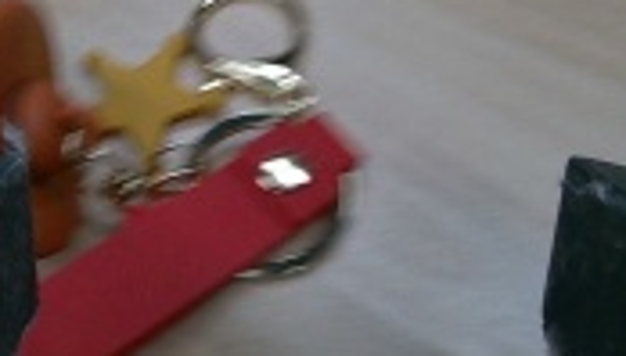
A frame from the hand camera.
### Is the surface at (73, 282) farther from the camera than the surface at (505, 106), or is it the other way around? Return JSON.
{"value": "surface at (505, 106)"}

### Distance between the surface at (134, 271) and the surface at (505, 106) please
In millimetres, please. Return JSON.
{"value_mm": 74}

### Q: distance between the surface at (131, 217) and the surface at (73, 282)? In millimetres, please. Return JSON.
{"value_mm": 15}

### How far apart are the surface at (469, 109) and the surface at (422, 188) in real space, point to point? In millimetres, please. Return JSON.
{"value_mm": 19}

### Could you estimate how far the surface at (134, 271) is from the camera? In millimetres, please. Return JSON.
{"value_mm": 124}

